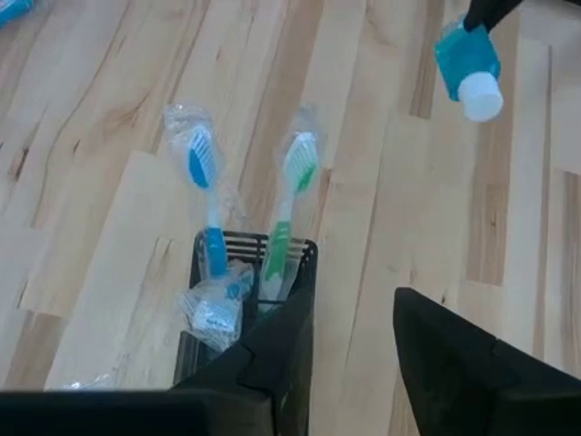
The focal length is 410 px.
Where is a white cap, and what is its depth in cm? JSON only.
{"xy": [479, 97], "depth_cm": 24.4}
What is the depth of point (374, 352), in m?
0.34
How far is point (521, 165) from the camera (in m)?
0.42
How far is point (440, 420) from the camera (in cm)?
7.7
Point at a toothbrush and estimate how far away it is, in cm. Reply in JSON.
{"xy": [301, 160], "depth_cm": 17.7}
